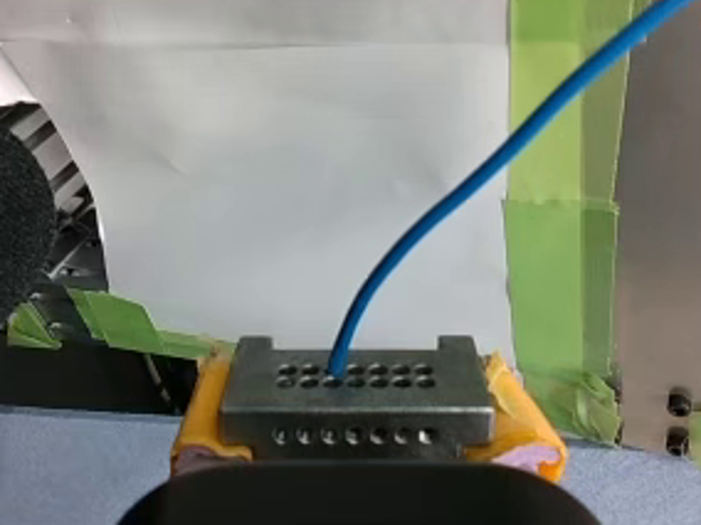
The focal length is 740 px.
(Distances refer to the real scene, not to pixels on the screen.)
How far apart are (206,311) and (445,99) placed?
0.228 m

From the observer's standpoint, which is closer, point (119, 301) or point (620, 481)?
point (620, 481)

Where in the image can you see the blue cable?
[512, 146]

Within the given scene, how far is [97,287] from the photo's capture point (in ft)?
1.593

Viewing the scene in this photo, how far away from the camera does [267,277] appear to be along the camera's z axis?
0.403 m

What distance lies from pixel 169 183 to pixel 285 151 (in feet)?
0.295

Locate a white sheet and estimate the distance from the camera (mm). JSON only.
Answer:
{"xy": [309, 149], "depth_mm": 330}

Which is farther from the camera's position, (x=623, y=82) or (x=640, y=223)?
(x=640, y=223)

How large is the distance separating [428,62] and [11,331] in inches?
16.08

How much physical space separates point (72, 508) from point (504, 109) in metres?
0.425

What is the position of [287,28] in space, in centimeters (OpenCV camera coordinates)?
(-2.5, -9.2, 29.4)

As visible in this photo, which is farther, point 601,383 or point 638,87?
point 601,383

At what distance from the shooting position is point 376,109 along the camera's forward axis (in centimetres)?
30.0

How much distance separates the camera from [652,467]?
15.05 inches

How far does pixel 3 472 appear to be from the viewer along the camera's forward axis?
0.515 metres

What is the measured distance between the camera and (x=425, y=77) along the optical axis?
28.1 cm

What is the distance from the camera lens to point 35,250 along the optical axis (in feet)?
1.347

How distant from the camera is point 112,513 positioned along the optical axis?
51.7 centimetres

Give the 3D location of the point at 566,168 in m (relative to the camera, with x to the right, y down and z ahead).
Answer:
(0.082, -0.035, 0.283)
